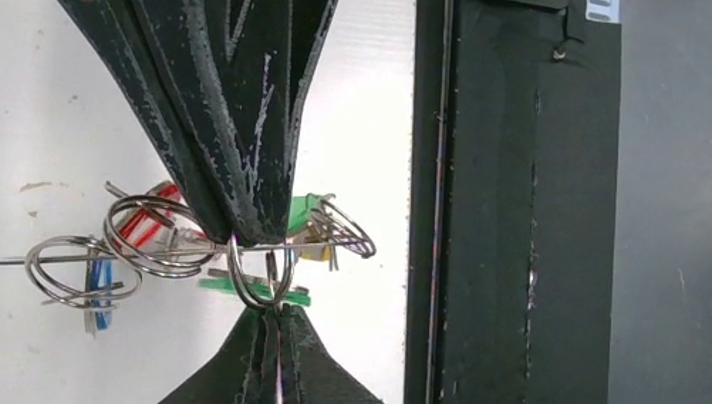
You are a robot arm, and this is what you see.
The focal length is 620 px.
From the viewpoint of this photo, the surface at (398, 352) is 40 centimeters away.
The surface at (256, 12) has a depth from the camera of 12 centimeters.
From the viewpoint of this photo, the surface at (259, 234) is 12 centimeters away.
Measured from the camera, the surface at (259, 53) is 12 centimeters away.
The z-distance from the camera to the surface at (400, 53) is 42 centimeters.
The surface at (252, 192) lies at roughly 12 centimeters from the camera.
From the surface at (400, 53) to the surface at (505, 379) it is 23 centimeters.
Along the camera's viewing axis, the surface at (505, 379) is 42 centimeters out.
